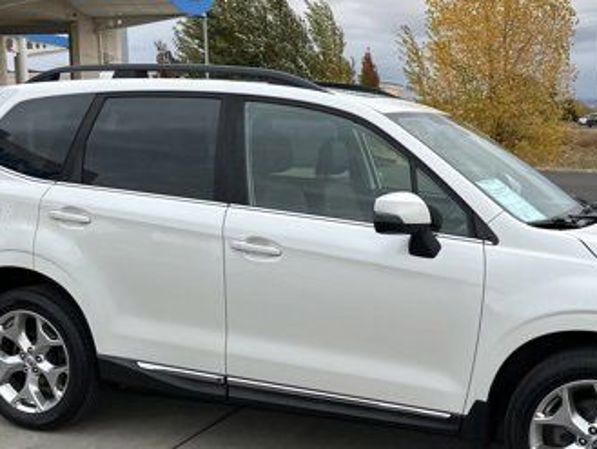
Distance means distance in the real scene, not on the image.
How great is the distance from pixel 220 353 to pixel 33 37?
993 inches

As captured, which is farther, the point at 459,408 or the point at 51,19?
the point at 51,19

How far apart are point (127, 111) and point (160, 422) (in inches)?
65.3

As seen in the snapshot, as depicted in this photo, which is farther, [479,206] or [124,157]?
[124,157]

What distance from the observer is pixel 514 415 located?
3.44 metres

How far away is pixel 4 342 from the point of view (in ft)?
15.5

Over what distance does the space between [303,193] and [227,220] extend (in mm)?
368

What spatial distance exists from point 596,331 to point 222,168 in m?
1.87

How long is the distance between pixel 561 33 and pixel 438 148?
1102 cm

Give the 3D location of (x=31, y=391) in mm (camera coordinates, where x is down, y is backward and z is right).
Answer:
(861, -4630, -1358)

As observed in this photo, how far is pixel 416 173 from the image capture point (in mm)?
3764

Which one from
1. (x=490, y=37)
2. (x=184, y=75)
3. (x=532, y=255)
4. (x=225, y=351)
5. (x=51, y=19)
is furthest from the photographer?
(x=51, y=19)

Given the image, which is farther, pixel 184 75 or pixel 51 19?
pixel 51 19

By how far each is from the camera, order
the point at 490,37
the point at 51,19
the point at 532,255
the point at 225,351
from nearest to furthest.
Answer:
1. the point at 532,255
2. the point at 225,351
3. the point at 490,37
4. the point at 51,19

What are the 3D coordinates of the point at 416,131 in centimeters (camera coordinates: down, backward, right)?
(-42, -396, 54)

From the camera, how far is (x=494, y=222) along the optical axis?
3.54 meters

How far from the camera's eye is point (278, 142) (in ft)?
13.5

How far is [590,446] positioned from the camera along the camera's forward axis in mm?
3350

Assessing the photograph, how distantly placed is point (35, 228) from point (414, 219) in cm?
205

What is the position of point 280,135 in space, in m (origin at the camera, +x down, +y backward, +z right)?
(-0.41, -4.13, -0.08)

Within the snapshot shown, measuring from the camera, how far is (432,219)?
3640 millimetres

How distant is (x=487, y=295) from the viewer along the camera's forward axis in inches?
136

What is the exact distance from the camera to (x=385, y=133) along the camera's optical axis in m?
3.88
